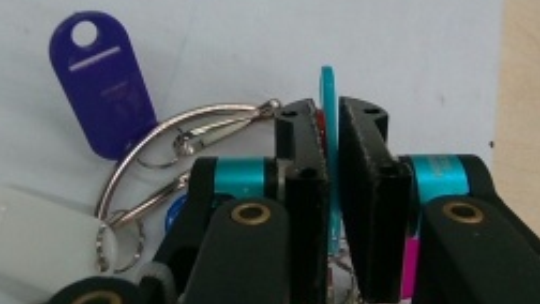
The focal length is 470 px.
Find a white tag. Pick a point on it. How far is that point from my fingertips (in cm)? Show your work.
Where the fingertips would meet: at (315, 148), depth ≈ 11.2 cm
White tag: at (22, 234), depth ≈ 12.8 cm
Forward = object depth − fingertip depth = 12.8 − 11.2 = 1.6 cm
Right of the fingertips ≈ -8.0 cm
Down from the fingertips ≈ 2.5 cm
Straight-line distance = √(forward² + right² + down²) = √(1.6² + (-8.0)² + 2.5²) = 8.5 cm
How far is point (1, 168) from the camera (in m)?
0.137
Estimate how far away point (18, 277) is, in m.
0.123
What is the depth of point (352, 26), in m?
0.183
